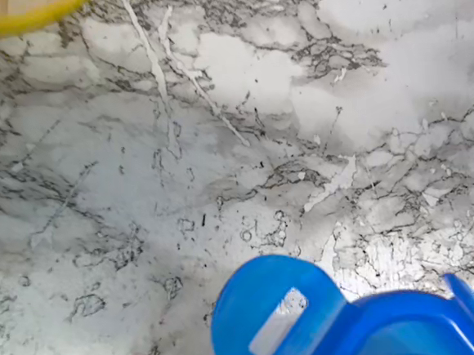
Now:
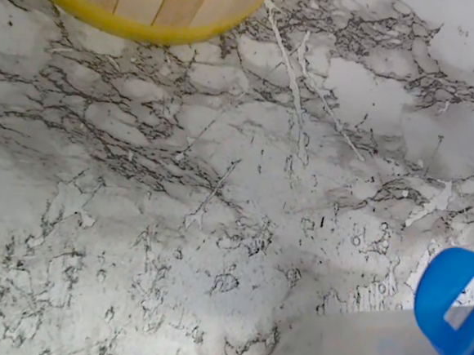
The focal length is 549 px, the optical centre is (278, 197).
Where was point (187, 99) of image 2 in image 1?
[21, 99]
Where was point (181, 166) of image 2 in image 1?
[21, 179]
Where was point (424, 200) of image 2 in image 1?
[324, 180]
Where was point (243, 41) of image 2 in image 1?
[88, 25]
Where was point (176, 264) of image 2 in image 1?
[23, 292]
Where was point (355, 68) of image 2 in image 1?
[231, 43]
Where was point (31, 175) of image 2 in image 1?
out of view
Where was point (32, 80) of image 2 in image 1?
out of view
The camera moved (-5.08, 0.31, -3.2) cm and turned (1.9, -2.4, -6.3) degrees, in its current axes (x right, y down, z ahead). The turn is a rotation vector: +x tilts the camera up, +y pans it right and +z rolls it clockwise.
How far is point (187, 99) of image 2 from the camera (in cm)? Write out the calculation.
Same point in image 1: (21, 99)
Lens distortion: small, but non-square pixels can throw off triangulation
Depth by eye ≈ 27.6 cm
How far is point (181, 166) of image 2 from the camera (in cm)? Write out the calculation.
Same point in image 1: (21, 179)
Lens distortion: small
Without the rotation = (21, 179) rotated by (-1.9, 2.4, 6.3) degrees = (51, 171)
Parallax in x = 51 - 181 = -130 px
Pixels from centre = 51 - 278 = -227 px
Depth = (focal length × move right - pixels from centre × move ahead) / parallax = (549 × (-5.08) - (-227) × (-3.2)) / (-130) = (-2788.92 - 726.4) / (-130) = -3515.32 / (-130) = 27.0 cm
